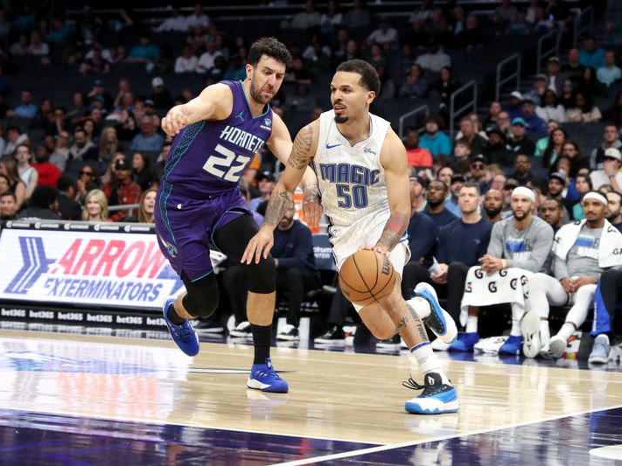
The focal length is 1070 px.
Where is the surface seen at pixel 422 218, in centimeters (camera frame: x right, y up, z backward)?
(110, 15, -1059)

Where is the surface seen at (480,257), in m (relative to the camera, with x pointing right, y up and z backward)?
(1.64, -0.24, -10.34)

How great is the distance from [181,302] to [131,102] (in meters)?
12.3

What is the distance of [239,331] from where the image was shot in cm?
1070

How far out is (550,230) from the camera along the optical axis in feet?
32.5

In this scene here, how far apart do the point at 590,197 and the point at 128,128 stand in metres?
9.72

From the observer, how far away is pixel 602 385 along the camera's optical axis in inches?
280

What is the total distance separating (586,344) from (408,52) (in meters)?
8.88

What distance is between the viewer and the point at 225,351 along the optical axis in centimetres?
893

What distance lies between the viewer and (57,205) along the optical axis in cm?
1288

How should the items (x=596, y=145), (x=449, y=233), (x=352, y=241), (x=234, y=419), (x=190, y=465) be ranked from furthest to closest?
(x=596, y=145)
(x=449, y=233)
(x=352, y=241)
(x=234, y=419)
(x=190, y=465)

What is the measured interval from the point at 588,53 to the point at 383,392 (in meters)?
11.4

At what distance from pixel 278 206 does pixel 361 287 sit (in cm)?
74

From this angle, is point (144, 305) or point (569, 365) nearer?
point (569, 365)

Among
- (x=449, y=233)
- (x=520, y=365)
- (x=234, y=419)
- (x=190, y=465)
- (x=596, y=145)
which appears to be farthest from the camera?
(x=596, y=145)

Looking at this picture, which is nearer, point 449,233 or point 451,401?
point 451,401

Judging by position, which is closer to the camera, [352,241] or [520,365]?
[352,241]

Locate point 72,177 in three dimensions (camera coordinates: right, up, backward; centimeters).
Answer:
(-352, 83, -1577)

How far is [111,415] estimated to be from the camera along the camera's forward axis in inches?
190

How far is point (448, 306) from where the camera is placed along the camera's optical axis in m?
10.1

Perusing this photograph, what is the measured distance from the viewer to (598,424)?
5098 mm

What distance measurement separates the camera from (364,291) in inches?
208

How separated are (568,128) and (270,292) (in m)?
9.25
